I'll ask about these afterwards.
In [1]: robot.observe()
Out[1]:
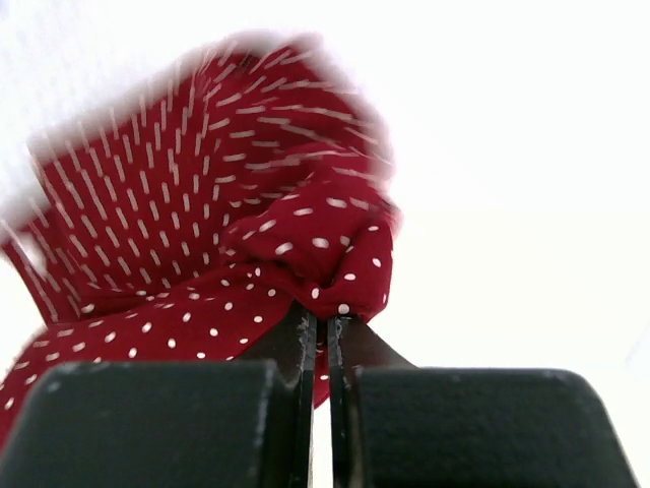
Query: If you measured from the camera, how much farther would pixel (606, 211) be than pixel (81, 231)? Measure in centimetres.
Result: 7.4 cm
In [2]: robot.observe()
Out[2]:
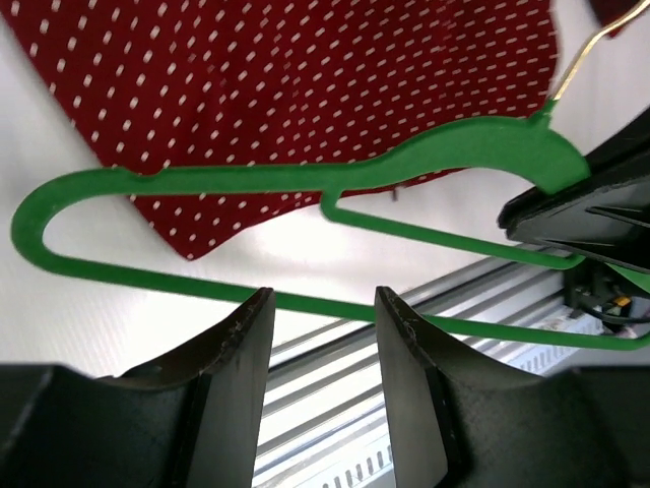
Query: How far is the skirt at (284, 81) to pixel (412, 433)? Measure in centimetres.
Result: 22.9 cm
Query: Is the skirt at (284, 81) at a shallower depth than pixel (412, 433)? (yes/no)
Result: No
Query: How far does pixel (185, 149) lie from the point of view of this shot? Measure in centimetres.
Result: 22.5 cm
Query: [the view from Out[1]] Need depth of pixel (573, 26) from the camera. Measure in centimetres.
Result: 28.7 cm
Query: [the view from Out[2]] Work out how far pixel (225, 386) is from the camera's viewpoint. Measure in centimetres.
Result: 7.9 cm
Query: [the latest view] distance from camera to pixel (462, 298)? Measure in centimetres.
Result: 37.3 cm
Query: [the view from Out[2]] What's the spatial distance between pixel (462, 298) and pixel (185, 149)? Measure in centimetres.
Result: 28.0 cm
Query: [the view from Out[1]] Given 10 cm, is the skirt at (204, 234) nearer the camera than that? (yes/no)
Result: No
